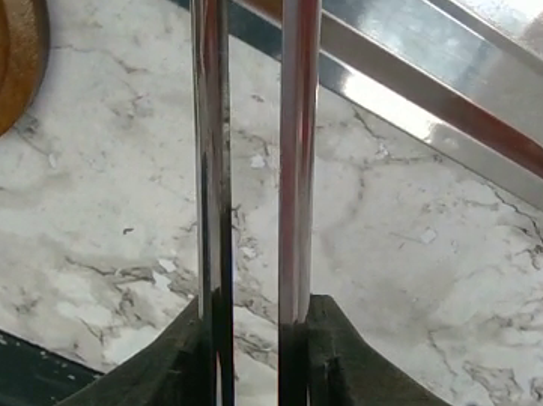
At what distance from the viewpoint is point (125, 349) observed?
0.299m

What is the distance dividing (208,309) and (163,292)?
0.157 m

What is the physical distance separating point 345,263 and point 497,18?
119 mm

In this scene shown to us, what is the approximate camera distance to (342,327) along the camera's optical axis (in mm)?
115

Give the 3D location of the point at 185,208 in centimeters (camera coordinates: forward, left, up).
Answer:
(25.3, 3.6, -0.2)

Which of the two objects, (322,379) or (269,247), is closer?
(322,379)

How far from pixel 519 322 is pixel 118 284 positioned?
0.196m

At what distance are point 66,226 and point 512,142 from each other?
189 millimetres

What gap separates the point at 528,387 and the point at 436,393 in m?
0.050

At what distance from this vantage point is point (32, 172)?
245 millimetres

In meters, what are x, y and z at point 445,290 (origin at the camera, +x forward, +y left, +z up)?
(0.276, -0.083, -0.042)

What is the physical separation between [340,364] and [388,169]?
15.8 cm

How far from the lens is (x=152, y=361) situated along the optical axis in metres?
0.097

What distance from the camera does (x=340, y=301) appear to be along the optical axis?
11.04 inches

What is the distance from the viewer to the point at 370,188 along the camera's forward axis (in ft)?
0.809

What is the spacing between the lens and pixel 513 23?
0.687 ft

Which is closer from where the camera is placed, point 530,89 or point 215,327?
point 215,327

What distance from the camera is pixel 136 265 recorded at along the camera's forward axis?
27.0 centimetres

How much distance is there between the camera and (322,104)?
22.5 cm

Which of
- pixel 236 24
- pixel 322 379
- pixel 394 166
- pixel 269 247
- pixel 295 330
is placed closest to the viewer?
pixel 322 379

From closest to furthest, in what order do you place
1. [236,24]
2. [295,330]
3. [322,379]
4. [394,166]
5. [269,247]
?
[322,379] → [295,330] → [236,24] → [394,166] → [269,247]

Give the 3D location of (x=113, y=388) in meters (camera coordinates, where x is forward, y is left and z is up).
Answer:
(0.086, 0.023, -0.027)

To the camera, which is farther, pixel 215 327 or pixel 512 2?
pixel 512 2
